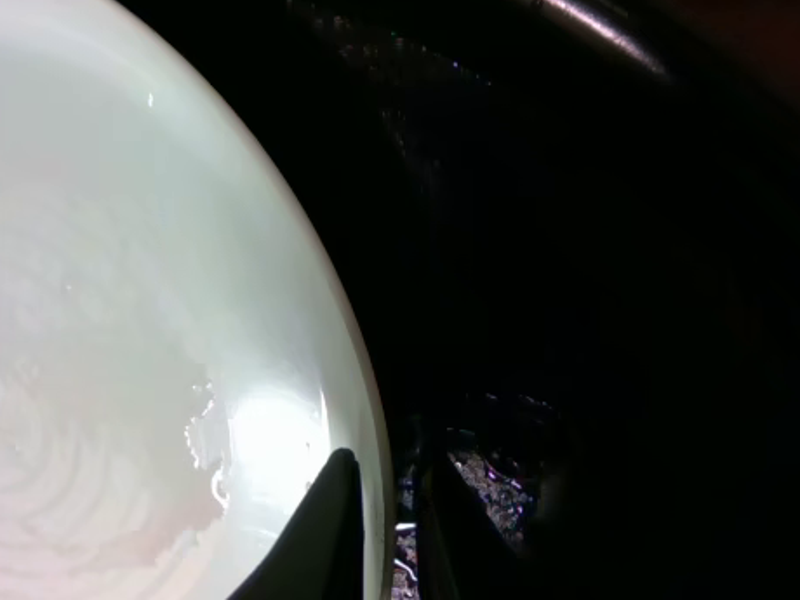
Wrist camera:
In this image, the mint plate at pixel <49, 322> sits on the gripper's left.
The black tray at pixel <639, 374> lies ahead of the gripper tips, along the gripper axis, by 1 centimetre.
In the gripper's forward direction, the gap from the tips to the mint plate at pixel <49, 322> measures 3 centimetres.
From the hand's current position, the black tray at pixel <639, 374> is to the right.
In the wrist camera frame, the gripper points at the mint plate at pixel <49, 322> by going up.
